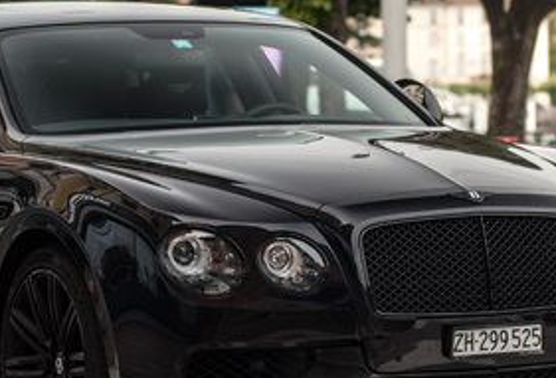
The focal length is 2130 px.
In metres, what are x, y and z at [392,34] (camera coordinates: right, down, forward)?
(1.16, -1.56, 21.47)

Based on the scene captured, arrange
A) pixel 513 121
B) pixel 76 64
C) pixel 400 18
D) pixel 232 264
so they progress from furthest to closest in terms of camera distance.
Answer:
pixel 513 121 → pixel 400 18 → pixel 76 64 → pixel 232 264

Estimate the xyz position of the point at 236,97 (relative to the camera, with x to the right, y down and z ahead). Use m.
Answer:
(-0.15, -0.33, 7.61)

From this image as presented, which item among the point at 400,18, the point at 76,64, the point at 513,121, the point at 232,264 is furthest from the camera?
the point at 513,121

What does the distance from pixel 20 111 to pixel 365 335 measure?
174 centimetres

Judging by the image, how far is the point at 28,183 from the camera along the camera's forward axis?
6844 mm

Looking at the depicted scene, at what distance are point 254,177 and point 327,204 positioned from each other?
0.91 feet

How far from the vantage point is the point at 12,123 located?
23.9 feet

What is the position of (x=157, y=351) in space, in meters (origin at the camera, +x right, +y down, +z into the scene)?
(-0.35, 0.47, 6.22)

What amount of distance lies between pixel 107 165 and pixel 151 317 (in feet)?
2.19

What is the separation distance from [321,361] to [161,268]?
1.78 feet

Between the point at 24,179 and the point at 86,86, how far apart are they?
2.35 ft

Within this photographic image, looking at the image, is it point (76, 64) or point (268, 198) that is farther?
point (76, 64)

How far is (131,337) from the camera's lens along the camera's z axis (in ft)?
20.6

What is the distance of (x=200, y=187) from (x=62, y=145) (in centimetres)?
80

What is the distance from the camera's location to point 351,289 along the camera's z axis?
6.22 m

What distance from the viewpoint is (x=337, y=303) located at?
621 cm

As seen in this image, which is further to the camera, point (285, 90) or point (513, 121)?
point (513, 121)

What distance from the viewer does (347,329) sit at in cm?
622

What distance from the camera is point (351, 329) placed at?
6.22m

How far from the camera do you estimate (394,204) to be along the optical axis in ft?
20.8

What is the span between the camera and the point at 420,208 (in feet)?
20.9

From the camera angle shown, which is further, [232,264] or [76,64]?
[76,64]
